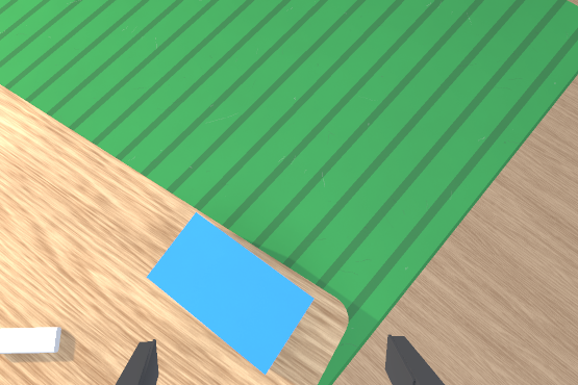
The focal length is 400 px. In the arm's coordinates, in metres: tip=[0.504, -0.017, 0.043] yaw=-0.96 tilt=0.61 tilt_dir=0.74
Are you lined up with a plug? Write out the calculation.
Plug: pixel (25, 340)
Spot straight below the gripper: (274, 340)
Error right in the image ~ -0.148 m
Error up in the image ~ 0.000 m
Image right, in the arm's axes = (cos(yaw), sin(yaw)) = (cos(-0.96), sin(-0.96)) = (0.574, -0.819)
Image up, in the arm's axes = (-sin(yaw), cos(yaw)) = (0.819, 0.574)
Move = error right * image right + error up * image up = -0.148 * (0.574, -0.819) + 0.000 * (0.819, 0.574) = (-0.085, 0.121) m
Target = tip + move = (0.504, -0.017) + (-0.085, 0.121) = (0.419, 0.104) m
Length of the move = sqrt((-0.085)**2 + 0.121**2) = 0.148 m
Lined up (within 0.02 m)? 0.148 >= 0.02, so no
